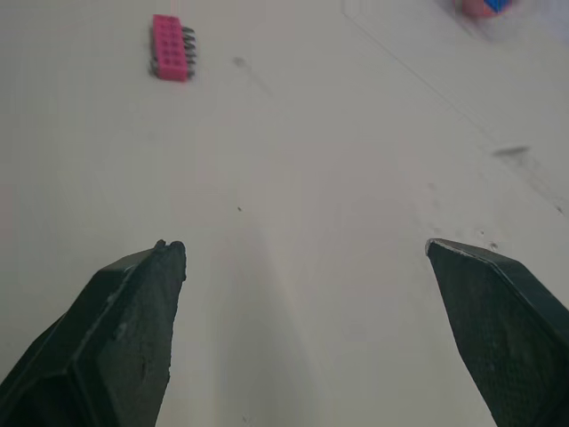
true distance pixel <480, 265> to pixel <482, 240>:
0.16 metres
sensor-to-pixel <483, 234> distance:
0.22 metres
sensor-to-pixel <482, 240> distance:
0.21 metres
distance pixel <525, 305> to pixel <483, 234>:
0.18 metres
